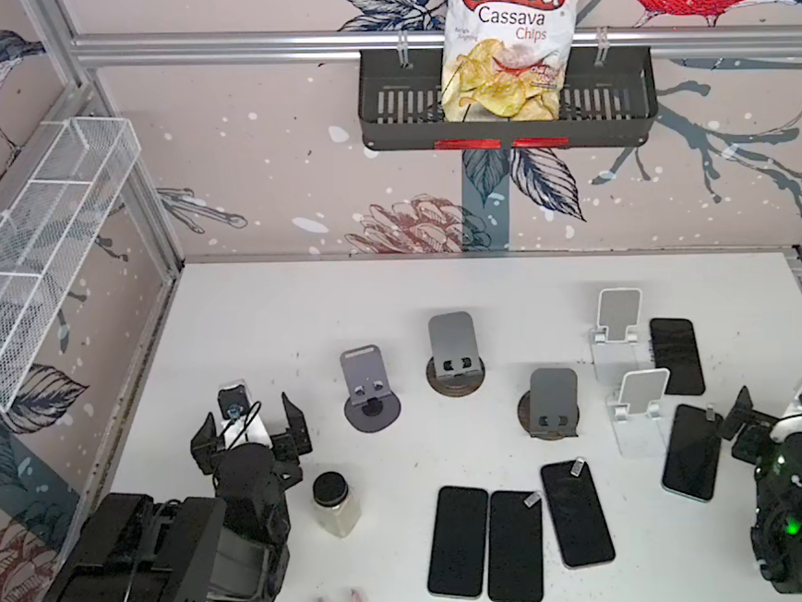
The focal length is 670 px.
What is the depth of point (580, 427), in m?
1.006
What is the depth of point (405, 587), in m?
0.853
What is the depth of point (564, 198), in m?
1.203
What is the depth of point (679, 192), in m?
1.193
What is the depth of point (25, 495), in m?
0.877
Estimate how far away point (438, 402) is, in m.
1.038
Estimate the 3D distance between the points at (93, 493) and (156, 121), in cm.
58.2
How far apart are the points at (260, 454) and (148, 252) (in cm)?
65.4
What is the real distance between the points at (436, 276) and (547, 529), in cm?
52.4
